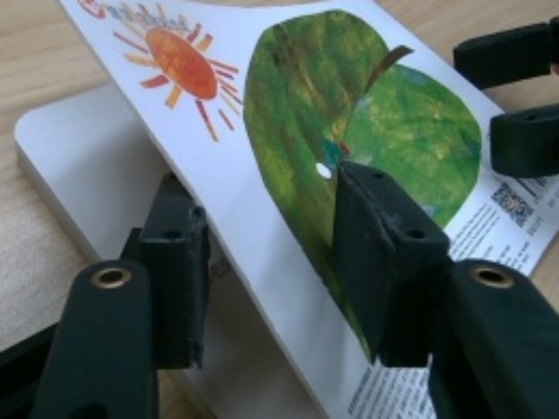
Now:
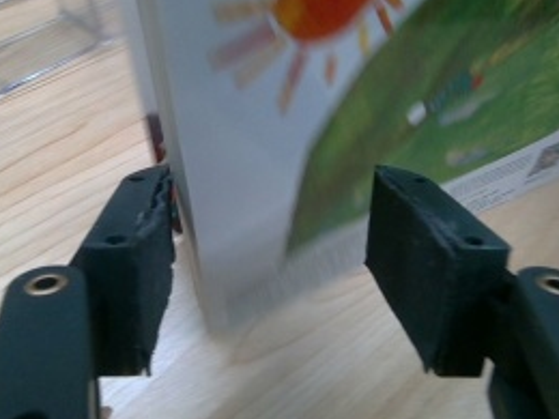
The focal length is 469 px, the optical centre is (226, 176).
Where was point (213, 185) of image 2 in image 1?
moved
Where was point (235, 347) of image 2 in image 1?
hidden
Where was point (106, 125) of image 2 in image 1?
[4, 18]
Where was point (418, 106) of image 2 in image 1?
moved
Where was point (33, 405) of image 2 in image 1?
on the gripper
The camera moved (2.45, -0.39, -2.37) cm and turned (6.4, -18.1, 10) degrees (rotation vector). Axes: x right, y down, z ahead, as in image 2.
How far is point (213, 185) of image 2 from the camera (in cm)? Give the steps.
Match in image 1: it moved, so can't triangulate
Depth by eye ≈ 10.0 cm
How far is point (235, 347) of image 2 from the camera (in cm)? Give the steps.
Match in image 1: hidden, so can't triangulate
Depth by eye ≈ 14.2 cm
